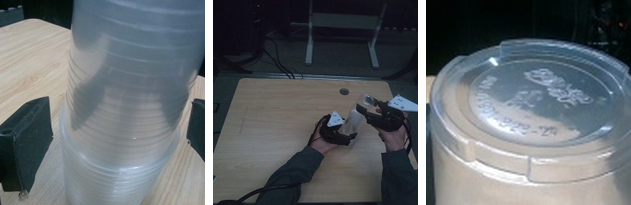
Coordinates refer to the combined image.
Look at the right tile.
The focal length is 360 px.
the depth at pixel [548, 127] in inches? 2.9
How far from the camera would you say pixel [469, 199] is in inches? 2.9
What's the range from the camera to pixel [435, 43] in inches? 57.6
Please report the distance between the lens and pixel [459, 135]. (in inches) 2.7
